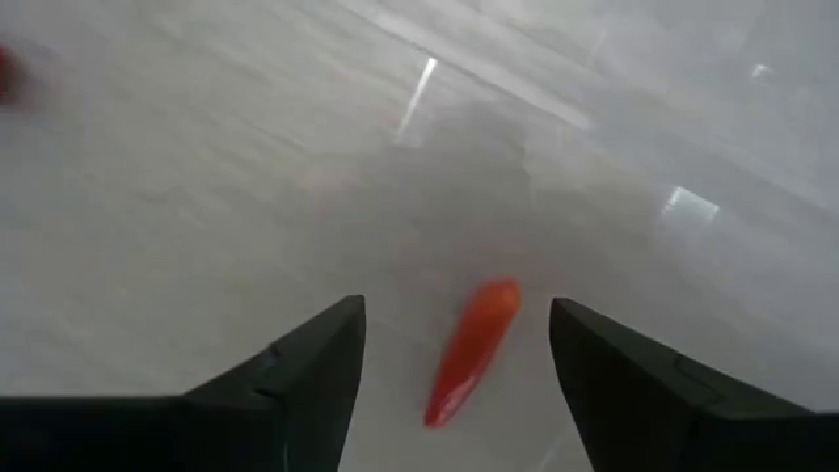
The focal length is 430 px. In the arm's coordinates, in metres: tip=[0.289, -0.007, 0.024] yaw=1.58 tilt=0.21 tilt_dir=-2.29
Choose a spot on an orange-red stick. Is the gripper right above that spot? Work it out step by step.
Orange-red stick: at (471, 348)
Spot straight below the gripper: (467, 277)
Offset right in the picture ≈ 0.002 m
Offset up in the picture ≈ -0.021 m
Picture right, in the arm's axes = (cos(yaw), sin(yaw)) = (cos(1.58), sin(1.58)) = (-0.009, 1.000)
Picture up, in the arm's axes = (-sin(yaw), cos(yaw)) = (-1.000, -0.009)
Move = offset right · picture right + offset up · picture up = 0.002 · (-0.009, 1.000) + (-0.021) · (-1.000, -0.009) = (0.021, 0.002) m
Goal = tip + move = (0.289, -0.007) + (0.021, 0.002) = (0.310, -0.005) m
Distance to move = √(0.021² + 0.002²) = 0.021 m
Lined up (within 0.02 m)? 0.021 ≥ 0.02, so no
